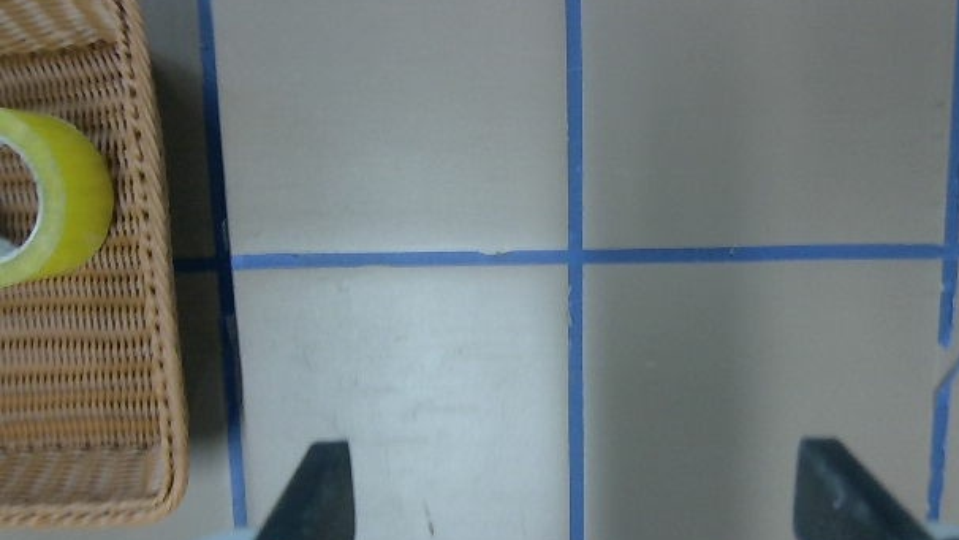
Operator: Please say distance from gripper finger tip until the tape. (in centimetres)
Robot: 42.1
